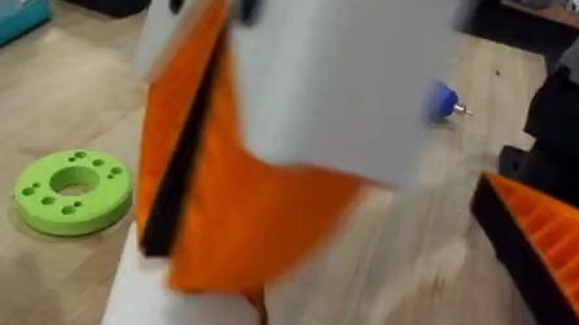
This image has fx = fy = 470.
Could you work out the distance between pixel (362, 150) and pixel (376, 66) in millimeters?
Around 18 millimetres
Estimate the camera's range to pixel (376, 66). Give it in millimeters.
Around 100 millimetres
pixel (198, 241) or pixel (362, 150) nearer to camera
Pixel (362, 150)
